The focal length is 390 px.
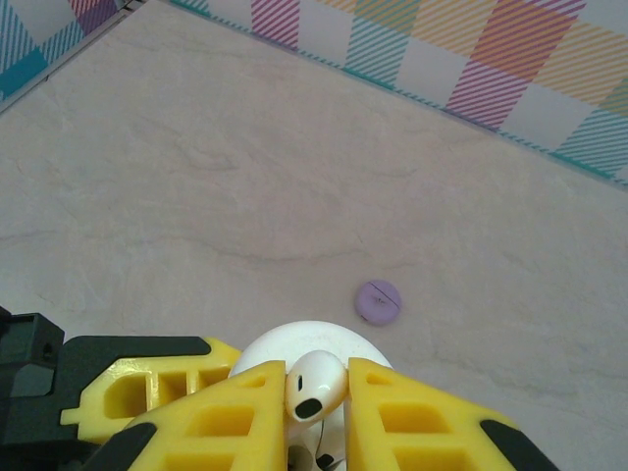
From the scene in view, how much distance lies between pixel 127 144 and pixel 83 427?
49.6cm

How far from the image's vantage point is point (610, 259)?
19.15 inches

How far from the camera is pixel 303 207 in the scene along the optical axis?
1.608 ft

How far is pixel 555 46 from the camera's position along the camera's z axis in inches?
18.40

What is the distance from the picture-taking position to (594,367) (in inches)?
16.57

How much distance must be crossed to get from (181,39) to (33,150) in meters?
0.284

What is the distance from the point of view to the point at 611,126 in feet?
1.670

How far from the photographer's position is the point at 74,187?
0.481 meters

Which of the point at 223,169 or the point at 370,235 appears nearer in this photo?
the point at 370,235

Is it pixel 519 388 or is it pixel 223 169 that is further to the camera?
pixel 223 169

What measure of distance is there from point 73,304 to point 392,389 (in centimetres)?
43.8

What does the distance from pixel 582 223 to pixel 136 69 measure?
0.675 metres

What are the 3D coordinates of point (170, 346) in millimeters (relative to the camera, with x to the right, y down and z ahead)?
(-40, 32, 111)

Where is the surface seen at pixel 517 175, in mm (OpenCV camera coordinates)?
(293, -87, 539)

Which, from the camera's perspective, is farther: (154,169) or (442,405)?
(154,169)

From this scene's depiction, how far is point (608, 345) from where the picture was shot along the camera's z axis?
0.434 m

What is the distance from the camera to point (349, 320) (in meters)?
0.427
